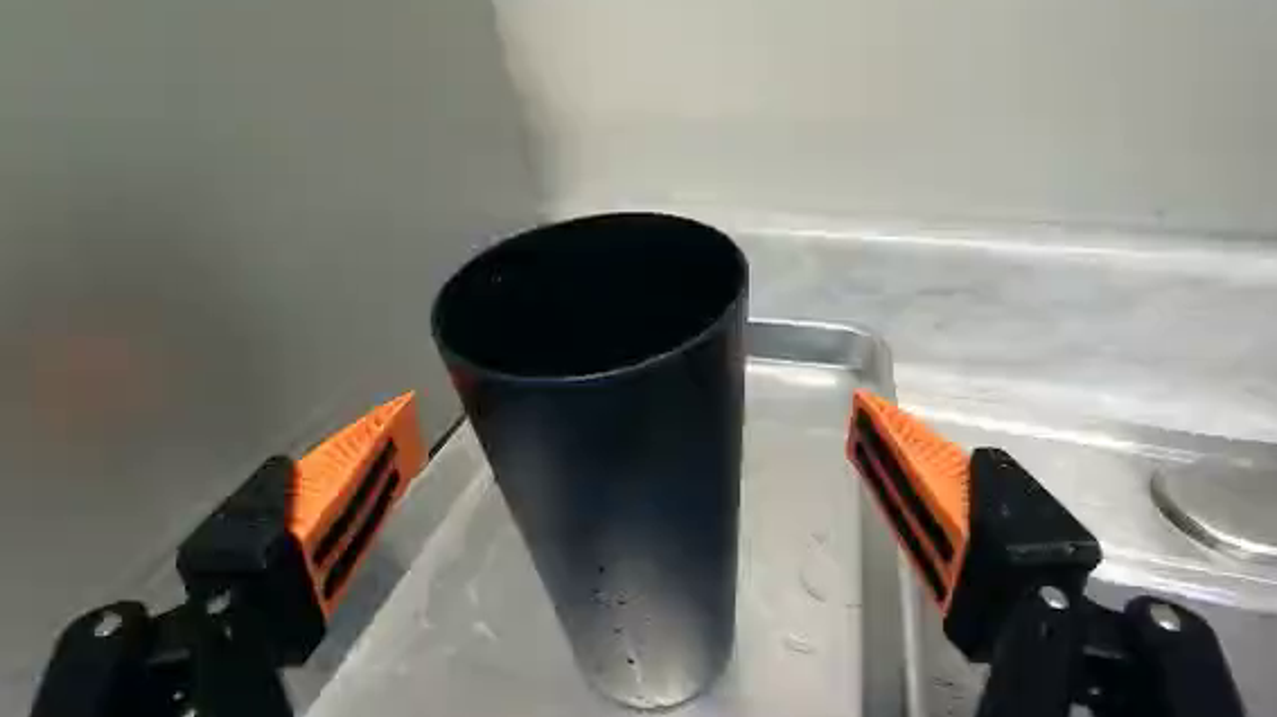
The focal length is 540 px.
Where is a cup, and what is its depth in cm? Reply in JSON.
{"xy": [644, 490], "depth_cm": 13.6}
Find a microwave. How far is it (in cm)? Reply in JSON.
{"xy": [183, 219], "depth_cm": 17.3}
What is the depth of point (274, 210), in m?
0.20
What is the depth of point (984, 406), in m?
0.32
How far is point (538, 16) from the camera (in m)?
0.37
